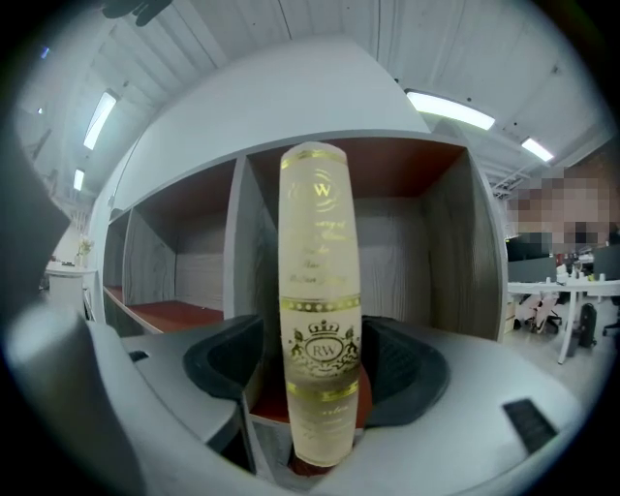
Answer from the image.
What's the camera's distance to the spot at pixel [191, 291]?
27.6 centimetres
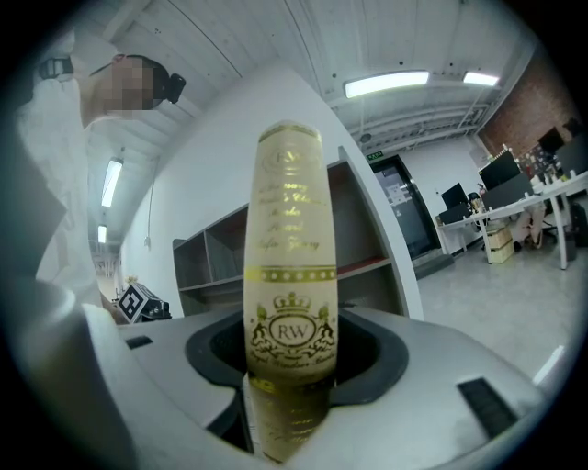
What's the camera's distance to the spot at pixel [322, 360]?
6.3 centimetres
